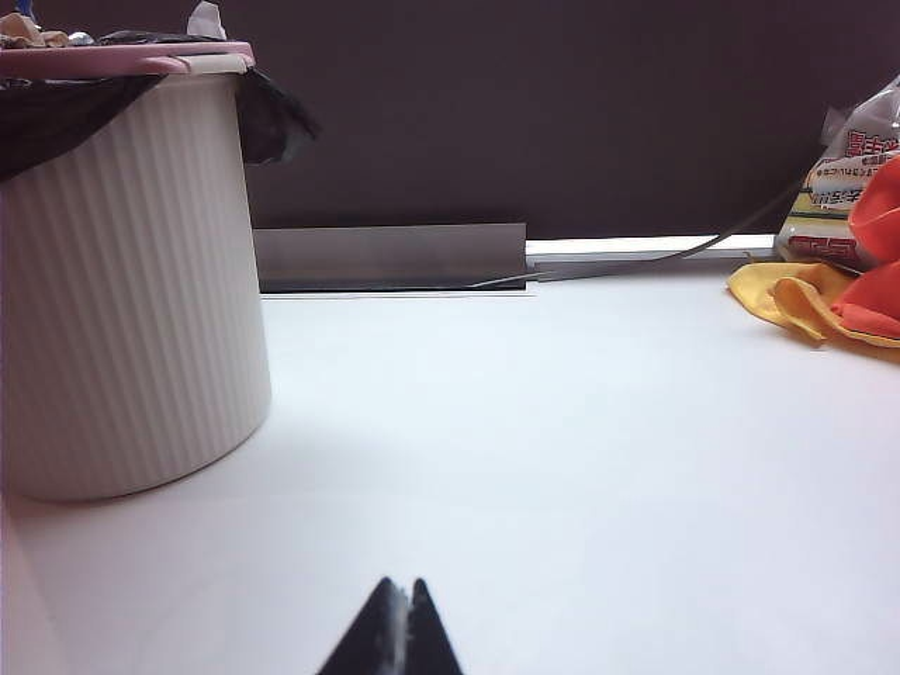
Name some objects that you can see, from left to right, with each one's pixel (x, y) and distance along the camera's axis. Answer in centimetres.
black plastic trash bag: [41, 121]; 28.9 cm
white ribbed trash can: [134, 352]; 37.0 cm
black cable: [587, 269]; 76.5 cm
yellow cloth: [798, 296]; 57.7 cm
plastic food package: [816, 227]; 63.2 cm

